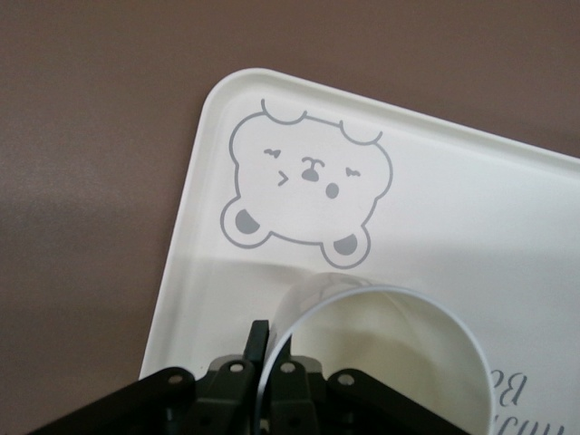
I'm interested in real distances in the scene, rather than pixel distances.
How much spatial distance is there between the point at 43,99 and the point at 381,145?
0.659ft

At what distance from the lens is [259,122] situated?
21.2cm

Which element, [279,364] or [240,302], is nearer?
[279,364]

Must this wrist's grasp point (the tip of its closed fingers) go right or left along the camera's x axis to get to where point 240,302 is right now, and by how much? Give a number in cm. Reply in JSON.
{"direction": "left", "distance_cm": 2.1}

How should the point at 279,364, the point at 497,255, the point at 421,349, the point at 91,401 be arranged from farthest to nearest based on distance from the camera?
1. the point at 497,255
2. the point at 91,401
3. the point at 421,349
4. the point at 279,364

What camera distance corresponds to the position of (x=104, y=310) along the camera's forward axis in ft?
0.662

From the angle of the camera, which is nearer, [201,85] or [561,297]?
[201,85]

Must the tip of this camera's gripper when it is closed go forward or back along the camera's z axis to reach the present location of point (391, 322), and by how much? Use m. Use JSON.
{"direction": "forward", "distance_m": 0.027}

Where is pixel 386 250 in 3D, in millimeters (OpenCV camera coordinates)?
(59, 18, 222)

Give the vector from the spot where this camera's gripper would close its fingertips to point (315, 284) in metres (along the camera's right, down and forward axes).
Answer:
(0.023, -0.026, 0.038)

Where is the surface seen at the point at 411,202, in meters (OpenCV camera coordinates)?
(0.076, -0.012, 0.225)

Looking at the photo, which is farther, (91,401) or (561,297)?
(561,297)

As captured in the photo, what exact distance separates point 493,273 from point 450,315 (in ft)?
0.366

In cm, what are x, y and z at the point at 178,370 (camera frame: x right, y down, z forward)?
(-3.8, 5.0, 11.7)

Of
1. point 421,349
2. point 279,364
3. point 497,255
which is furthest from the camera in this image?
point 497,255

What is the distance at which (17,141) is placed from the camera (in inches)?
7.76

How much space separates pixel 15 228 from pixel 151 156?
8.5 centimetres

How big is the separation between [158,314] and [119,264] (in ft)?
0.128

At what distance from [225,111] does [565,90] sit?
236mm

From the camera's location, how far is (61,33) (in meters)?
0.201

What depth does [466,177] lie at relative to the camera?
230 mm

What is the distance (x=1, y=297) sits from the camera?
195 mm

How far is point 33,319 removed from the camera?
19.7cm

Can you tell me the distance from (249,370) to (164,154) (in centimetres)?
14.0

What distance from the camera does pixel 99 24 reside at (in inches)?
8.02

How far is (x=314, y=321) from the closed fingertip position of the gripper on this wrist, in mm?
40

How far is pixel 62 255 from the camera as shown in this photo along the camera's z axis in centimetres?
19.9
